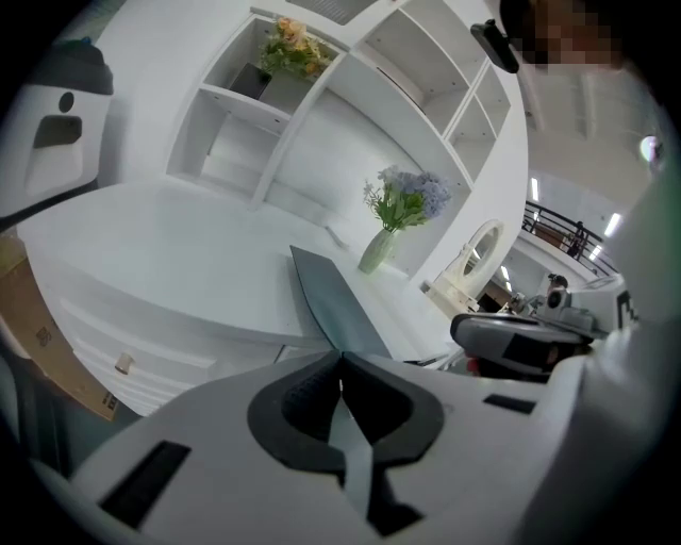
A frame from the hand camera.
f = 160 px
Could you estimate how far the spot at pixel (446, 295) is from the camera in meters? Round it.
The camera is 1.07 metres from the spot at pixel (446, 295).
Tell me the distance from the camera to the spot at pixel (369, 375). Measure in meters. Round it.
The camera is 0.08 metres from the spot at pixel (369, 375).
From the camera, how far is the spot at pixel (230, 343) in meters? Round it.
Roughly 0.12 metres.
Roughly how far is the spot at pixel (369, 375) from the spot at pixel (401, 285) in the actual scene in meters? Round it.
Straight line: 0.51 metres.
